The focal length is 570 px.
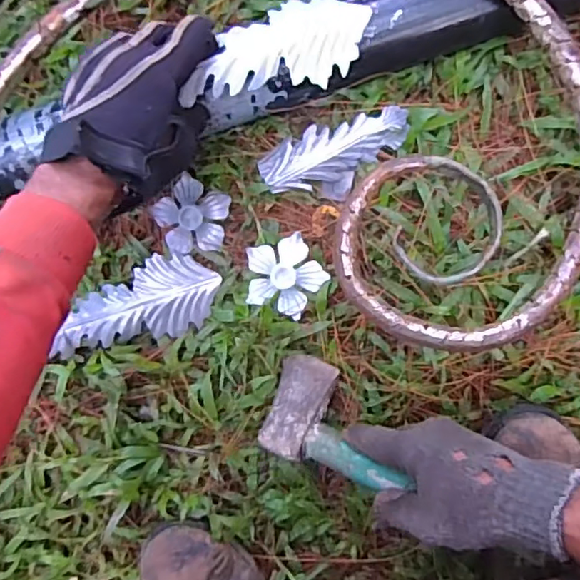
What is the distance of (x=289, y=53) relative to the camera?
471mm

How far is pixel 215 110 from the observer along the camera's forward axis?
0.507m

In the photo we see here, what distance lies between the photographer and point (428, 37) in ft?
1.635

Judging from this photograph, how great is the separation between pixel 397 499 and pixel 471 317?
184mm

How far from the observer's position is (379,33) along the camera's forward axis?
0.484 m

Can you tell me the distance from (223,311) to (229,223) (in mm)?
87

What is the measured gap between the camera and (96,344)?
0.582m

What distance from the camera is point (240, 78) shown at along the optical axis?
47.6 cm

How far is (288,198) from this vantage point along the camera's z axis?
1.810 ft

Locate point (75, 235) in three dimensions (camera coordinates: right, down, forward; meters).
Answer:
(-0.136, -0.035, 0.368)

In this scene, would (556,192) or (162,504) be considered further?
(162,504)

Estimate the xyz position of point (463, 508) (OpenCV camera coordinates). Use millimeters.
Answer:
(126, 157, 415)

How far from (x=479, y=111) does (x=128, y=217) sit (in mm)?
357

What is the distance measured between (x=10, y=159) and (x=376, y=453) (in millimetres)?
417

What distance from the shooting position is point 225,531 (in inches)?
22.27

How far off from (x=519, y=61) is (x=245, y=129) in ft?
0.877

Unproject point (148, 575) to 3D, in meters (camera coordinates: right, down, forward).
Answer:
(-0.134, 0.269, 0.553)

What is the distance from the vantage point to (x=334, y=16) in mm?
479

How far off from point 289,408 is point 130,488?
0.563 ft
